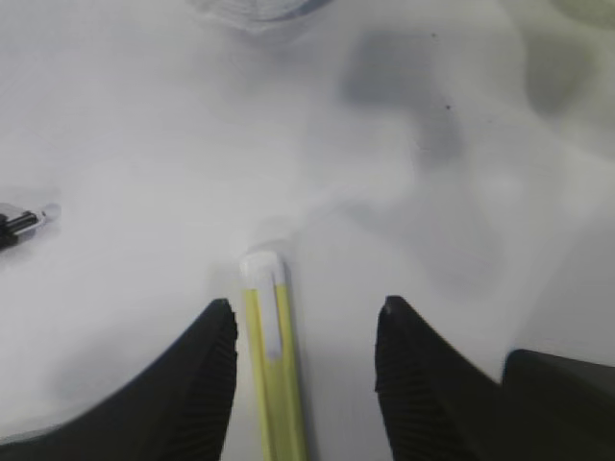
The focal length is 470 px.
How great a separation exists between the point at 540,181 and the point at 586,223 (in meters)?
0.026

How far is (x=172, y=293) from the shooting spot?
0.166 m

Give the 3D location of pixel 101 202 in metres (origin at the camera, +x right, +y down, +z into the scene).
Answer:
(-0.072, -0.004, 0.163)

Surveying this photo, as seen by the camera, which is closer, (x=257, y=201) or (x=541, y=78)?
(x=257, y=201)

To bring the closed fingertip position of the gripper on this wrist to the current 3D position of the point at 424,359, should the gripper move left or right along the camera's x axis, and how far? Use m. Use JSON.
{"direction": "right", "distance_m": 0.022}

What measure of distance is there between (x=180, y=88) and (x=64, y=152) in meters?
0.045

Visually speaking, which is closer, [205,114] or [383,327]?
[383,327]

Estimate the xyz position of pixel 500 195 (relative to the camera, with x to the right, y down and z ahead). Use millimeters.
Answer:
(76, -7, 188)

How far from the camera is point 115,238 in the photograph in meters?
0.164

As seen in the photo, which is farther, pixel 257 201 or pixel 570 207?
pixel 570 207

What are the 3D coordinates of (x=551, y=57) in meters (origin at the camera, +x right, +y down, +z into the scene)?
(0.099, -0.063, 0.194)

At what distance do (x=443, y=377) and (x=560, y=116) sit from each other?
15.4cm

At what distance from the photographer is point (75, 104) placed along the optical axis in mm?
163

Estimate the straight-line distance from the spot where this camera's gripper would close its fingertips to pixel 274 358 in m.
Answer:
0.051

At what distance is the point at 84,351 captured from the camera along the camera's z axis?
0.161 meters

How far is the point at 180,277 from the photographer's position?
6.58 inches

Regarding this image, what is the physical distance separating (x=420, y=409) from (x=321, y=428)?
10.1 cm

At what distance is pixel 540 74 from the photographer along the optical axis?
0.633 feet

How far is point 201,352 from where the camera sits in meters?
0.089

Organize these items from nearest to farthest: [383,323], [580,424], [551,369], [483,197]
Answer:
[383,323], [580,424], [551,369], [483,197]

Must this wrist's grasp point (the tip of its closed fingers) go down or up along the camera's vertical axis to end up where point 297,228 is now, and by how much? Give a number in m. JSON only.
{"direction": "up", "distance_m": 0.020}

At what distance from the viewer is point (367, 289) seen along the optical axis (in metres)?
0.178

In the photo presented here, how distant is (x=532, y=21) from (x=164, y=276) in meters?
0.175

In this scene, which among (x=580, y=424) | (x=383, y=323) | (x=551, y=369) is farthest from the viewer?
(x=551, y=369)

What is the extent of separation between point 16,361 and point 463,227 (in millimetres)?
166

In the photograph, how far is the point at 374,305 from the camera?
0.585 ft

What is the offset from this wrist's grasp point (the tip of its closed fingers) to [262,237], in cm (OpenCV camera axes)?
(-1.6, -1.6, 5.1)
